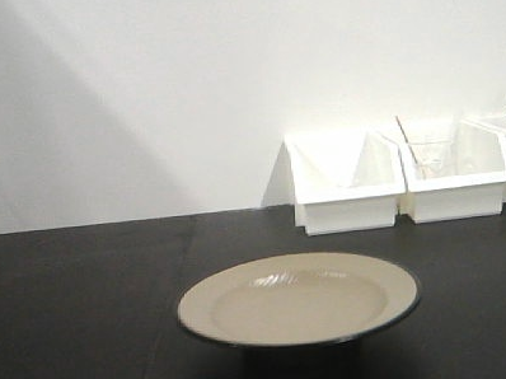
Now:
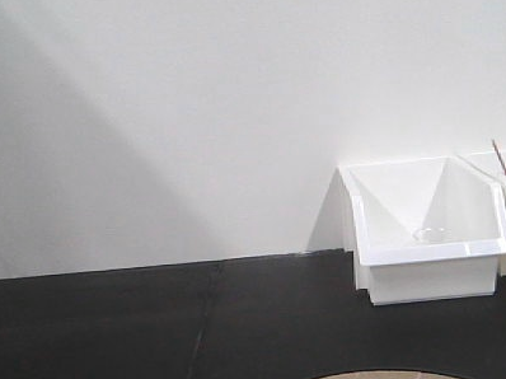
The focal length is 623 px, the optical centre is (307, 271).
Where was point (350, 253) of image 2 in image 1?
[292, 206]
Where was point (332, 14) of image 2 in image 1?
[275, 22]
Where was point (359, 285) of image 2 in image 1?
[298, 224]
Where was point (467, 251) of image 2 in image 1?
[372, 192]
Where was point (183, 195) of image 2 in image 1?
[163, 162]
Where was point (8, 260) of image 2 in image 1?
[23, 216]
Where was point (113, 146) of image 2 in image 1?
[107, 124]
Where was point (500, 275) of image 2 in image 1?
[399, 213]
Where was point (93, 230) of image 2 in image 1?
[91, 191]
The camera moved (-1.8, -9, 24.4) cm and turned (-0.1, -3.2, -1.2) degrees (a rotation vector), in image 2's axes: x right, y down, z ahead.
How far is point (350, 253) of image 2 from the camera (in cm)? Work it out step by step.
Same point in image 1: (292, 206)
Lens distortion: small
Without the rotation = (292, 206) rotated by (0.1, 3.2, 1.2) degrees = (328, 205)
Shift in y = 205 - 253 = -48 px
Pixels from centre = 205 - 271 = -66 px
Depth = (focal length * move down - pixels from centre * move ahead) / shift = (623 * (-9) - (-66) * 24.4) / (-48) = (-5607 - (-1610.4)) / (-48) = -3996.6 / (-48) = 83.3 cm
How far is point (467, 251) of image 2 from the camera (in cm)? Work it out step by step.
Same point in image 1: (372, 192)
Lens distortion: small
Without the rotation = (372, 192) rotated by (0.1, 3.2, 1.2) degrees = (409, 192)
Shift in y = 192 - 251 = -59 px
Pixels from centre = 192 - 271 = -79 px
Depth = (focal length * move down - pixels from centre * move ahead) / shift = (623 * (-9) - (-79) * 24.4) / (-59) = (-5607 - (-1927.6)) / (-59) = -3679.4 / (-59) = 62.4 cm
